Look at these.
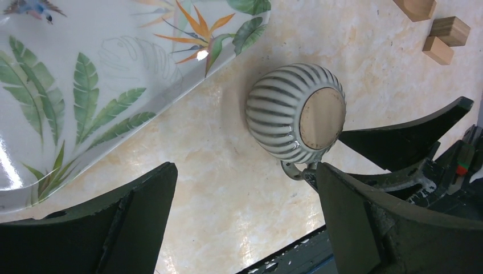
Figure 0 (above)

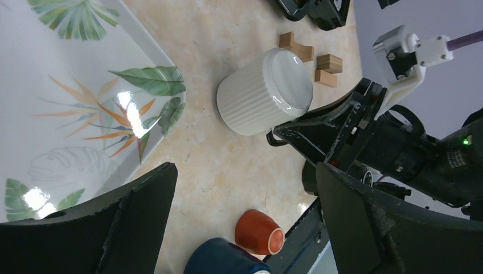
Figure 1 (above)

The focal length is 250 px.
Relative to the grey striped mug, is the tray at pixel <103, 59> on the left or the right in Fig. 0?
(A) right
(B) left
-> (B)
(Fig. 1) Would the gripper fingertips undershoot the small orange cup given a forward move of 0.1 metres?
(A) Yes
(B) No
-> (B)
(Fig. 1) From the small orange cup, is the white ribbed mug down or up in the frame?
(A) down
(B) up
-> (B)
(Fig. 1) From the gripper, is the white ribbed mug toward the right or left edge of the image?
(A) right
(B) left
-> (A)
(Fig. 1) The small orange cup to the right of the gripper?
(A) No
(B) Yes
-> (B)
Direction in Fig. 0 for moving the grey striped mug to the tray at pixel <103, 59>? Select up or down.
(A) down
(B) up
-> (B)
